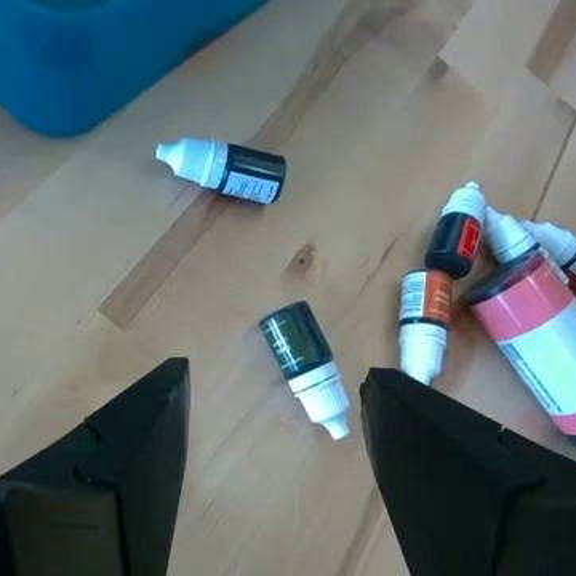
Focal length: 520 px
Q: Hauling the large pink-bodied bottle @ <560, 356> over to the dark green bottle @ <304, 364>, which side of the large pink-bodied bottle @ <560, 356> is the leading side, right or left?
A: Left
Q: Tallying items from right to left across the image, does the large pink-bodied bottle @ <560, 356> get tallied before the dark green bottle @ <304, 364>?
A: Yes
